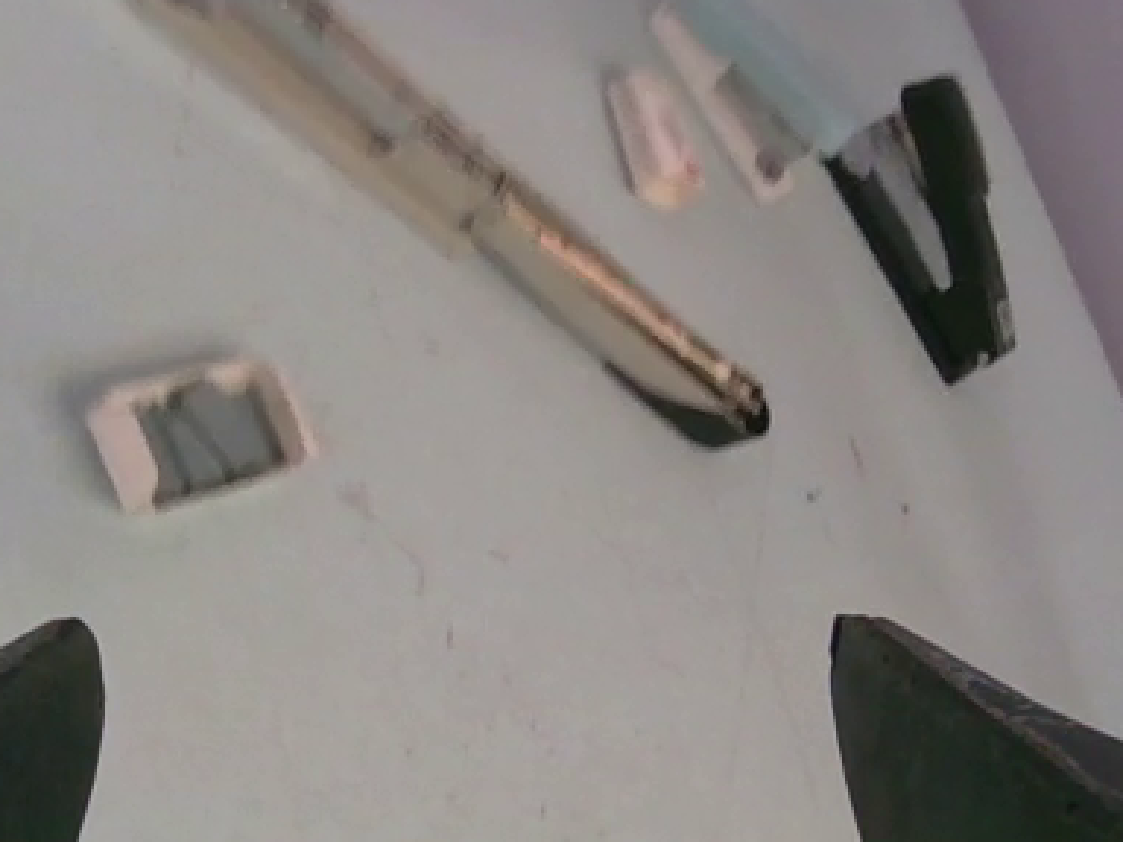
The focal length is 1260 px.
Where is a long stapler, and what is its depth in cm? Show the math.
Pixel: (905, 168)
Endpoints: (888, 118), (1013, 346)
Span in the image = sqrt((1013 - 888)**2 + (346 - 118)**2) = 260 px
Actual span ~ 13.3 cm
Depth = focal length * actual span / span in the image = 1260 * 13.3 / 260 = 64.5 cm
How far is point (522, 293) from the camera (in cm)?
47.5
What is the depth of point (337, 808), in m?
0.355
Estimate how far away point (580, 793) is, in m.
0.410
